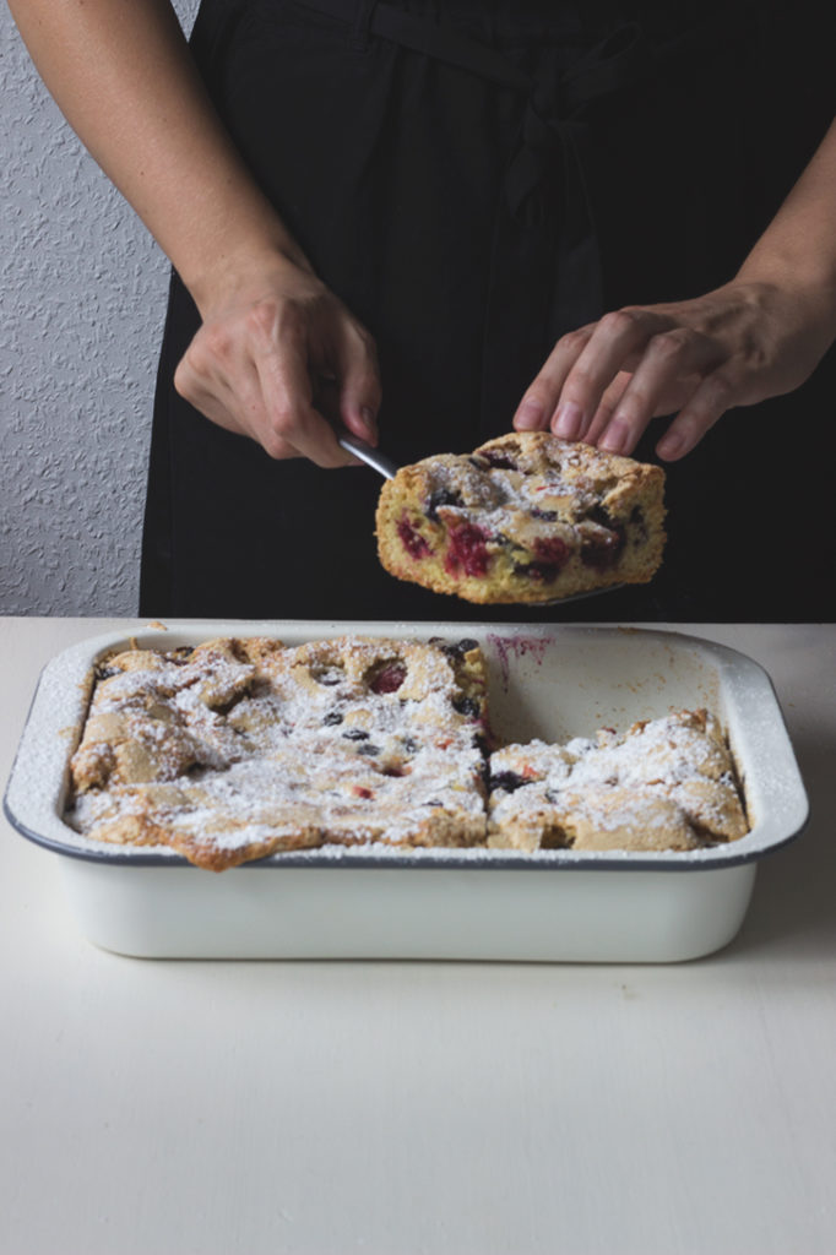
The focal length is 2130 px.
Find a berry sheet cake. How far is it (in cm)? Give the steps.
Location: (372, 756)
Opposite edges: (86, 737), (733, 787)
Size in pixels = √((733 − 86)² + (787 − 737)²) = 649 px
Actual size ≈ 27.5 cm
Depth = focal length × actual size / size in pixels = 2130 × 27.5 / 649 = 90.3 cm
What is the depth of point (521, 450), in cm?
99.7
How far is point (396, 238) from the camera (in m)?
1.128
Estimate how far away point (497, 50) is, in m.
1.090
